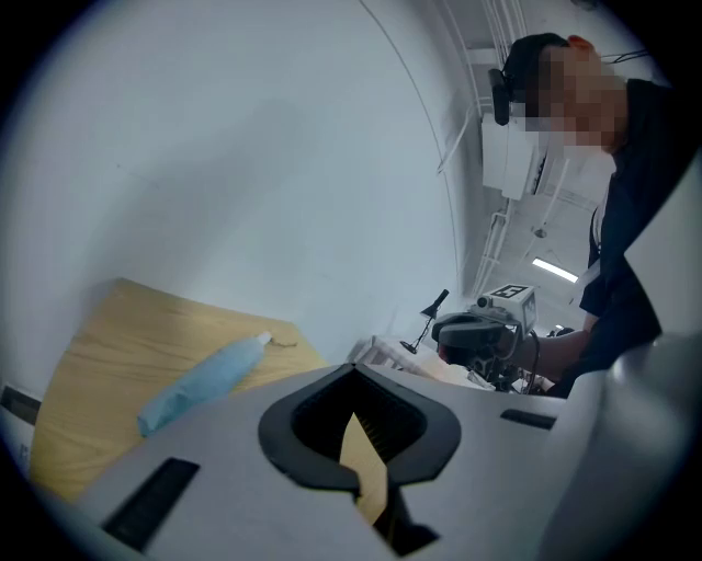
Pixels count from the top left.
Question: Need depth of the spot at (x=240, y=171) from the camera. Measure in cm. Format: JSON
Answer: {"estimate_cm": 34.7}

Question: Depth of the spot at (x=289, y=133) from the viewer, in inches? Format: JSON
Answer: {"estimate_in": 14.9}

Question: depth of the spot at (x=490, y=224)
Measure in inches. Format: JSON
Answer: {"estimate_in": 82.1}

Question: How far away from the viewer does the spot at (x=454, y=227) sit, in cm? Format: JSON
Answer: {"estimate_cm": 181.7}

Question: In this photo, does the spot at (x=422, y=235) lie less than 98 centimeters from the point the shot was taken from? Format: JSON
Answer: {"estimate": false}

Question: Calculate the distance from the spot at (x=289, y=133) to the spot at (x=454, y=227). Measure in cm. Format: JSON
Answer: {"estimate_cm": 207.1}

